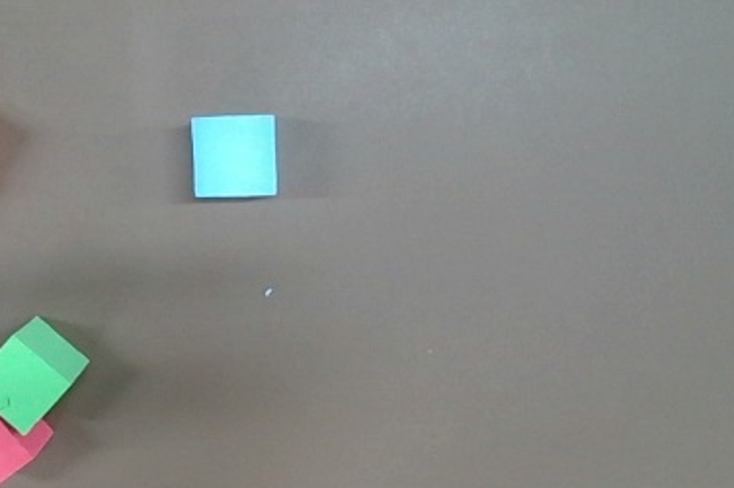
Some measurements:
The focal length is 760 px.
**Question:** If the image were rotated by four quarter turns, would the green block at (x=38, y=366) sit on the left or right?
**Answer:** left

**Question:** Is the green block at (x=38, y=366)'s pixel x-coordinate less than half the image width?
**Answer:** yes

